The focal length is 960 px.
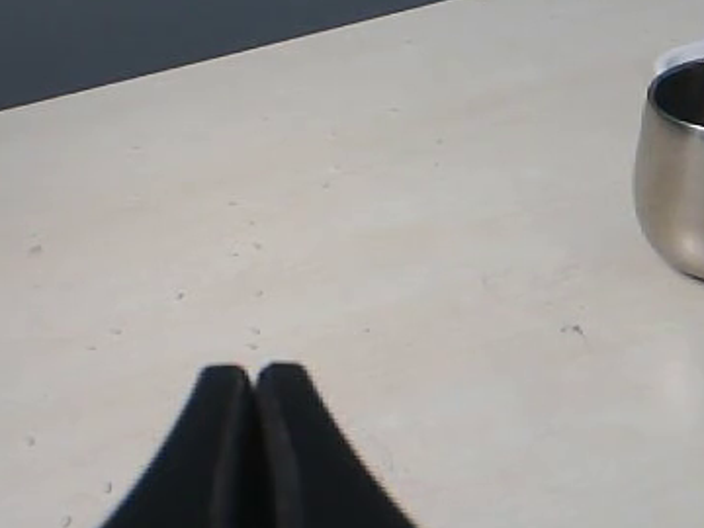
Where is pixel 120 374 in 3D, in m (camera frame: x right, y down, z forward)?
(-0.104, 0.050, 0.430)

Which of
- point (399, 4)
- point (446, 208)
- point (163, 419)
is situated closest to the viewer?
point (163, 419)

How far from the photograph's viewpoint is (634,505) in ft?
1.154

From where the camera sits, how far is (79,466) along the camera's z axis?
1.273 feet

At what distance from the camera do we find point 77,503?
37.2 cm

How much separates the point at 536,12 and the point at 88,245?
1.222 feet

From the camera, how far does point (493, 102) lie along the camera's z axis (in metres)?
0.600

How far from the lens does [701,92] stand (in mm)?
467

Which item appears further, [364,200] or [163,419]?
[364,200]

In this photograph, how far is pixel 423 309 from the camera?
44.6 centimetres

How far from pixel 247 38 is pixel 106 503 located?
2.184 ft

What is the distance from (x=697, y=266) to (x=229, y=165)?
26.5 centimetres

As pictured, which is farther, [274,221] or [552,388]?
[274,221]

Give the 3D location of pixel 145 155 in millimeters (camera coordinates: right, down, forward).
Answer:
(-129, -68, 590)

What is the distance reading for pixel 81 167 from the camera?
1.930 feet

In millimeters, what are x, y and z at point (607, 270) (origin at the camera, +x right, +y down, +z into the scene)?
(114, 2, 454)

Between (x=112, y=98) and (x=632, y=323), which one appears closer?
(x=632, y=323)

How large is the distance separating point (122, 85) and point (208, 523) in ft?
2.090

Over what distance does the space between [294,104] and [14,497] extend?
1.082ft

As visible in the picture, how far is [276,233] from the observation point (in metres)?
0.507

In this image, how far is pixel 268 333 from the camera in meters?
0.442

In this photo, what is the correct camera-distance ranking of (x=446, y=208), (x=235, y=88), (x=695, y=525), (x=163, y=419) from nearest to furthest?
(x=695, y=525), (x=163, y=419), (x=446, y=208), (x=235, y=88)
